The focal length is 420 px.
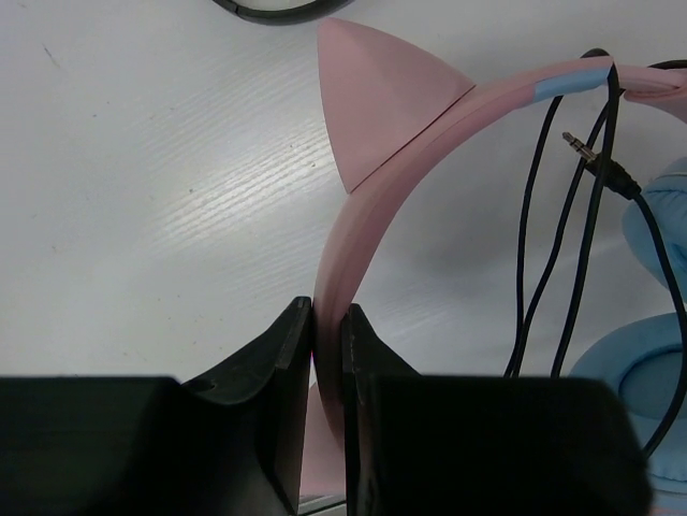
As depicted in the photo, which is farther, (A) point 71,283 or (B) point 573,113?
(A) point 71,283

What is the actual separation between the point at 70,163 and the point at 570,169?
0.345 meters

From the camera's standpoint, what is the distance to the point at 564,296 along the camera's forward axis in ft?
0.993

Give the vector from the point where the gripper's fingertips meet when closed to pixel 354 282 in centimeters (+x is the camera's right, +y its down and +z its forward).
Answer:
(0.9, -1.1, -2.5)

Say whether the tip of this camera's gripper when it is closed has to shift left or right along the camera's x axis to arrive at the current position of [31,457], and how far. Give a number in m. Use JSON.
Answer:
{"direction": "left", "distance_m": 0.017}

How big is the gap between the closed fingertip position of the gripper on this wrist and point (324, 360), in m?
0.026

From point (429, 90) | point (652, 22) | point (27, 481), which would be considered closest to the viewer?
point (27, 481)

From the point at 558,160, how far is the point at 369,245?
0.704 feet

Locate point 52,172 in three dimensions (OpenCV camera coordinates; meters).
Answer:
(-0.208, -0.064, 0.298)

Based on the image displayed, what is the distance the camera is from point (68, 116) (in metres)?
0.286

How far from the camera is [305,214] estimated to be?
297 mm

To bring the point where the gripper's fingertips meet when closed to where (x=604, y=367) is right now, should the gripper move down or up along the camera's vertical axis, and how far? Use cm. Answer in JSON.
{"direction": "down", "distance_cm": 2.9}

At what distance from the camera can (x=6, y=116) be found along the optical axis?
0.289 meters

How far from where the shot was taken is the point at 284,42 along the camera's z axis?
0.266m

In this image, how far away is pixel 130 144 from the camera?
29.0cm

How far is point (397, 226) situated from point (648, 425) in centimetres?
18.1

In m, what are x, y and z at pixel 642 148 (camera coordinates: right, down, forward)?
(0.194, -0.073, 0.271)

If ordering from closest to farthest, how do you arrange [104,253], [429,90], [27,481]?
[27,481], [429,90], [104,253]

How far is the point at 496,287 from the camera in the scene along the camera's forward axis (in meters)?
0.304

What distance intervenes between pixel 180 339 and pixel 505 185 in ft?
0.873

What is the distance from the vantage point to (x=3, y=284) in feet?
1.068

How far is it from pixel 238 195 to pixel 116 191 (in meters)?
0.089

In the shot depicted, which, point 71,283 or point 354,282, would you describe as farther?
point 71,283

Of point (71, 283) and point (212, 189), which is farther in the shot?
point (71, 283)

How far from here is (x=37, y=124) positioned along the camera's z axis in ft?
0.948

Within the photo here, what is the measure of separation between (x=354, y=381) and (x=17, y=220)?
341mm

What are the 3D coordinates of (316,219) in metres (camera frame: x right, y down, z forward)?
(-0.019, -0.029, 0.297)
